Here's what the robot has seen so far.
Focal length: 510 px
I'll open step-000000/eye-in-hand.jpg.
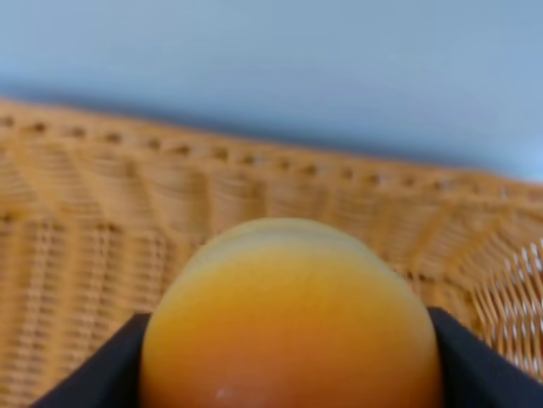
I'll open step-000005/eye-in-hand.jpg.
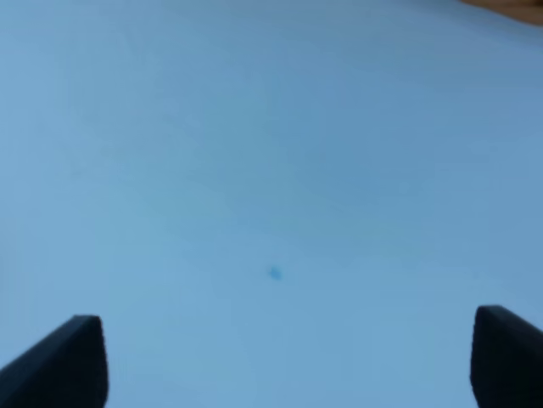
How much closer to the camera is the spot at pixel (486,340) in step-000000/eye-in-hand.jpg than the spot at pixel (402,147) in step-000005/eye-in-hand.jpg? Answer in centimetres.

18cm

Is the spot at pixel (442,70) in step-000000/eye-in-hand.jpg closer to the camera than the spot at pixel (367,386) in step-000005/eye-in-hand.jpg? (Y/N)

Y

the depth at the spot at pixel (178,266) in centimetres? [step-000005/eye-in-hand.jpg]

30cm

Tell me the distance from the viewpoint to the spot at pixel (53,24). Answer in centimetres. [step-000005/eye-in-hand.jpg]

29cm

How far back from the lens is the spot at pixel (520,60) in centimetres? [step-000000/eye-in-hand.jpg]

20cm

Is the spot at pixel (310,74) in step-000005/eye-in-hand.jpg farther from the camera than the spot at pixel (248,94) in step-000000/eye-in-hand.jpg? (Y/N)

Y

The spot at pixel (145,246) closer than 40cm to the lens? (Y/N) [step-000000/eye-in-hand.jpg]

Y

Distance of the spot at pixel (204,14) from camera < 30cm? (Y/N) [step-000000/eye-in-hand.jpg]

Y

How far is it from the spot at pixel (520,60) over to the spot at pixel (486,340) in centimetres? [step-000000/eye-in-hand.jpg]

13cm

